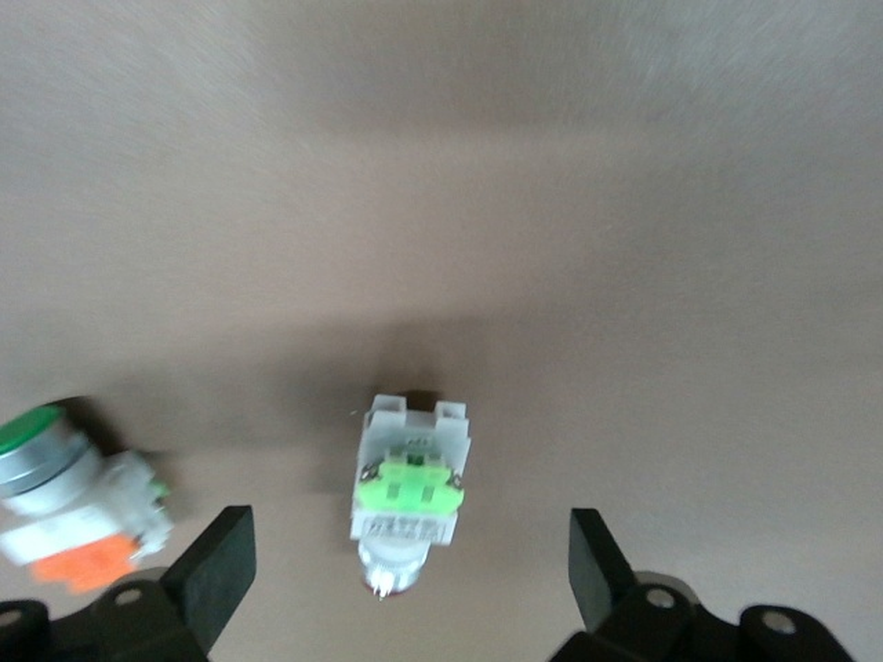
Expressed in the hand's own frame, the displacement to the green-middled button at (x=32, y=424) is 0.125 m to the left, 0.033 m up and 0.012 m forward.
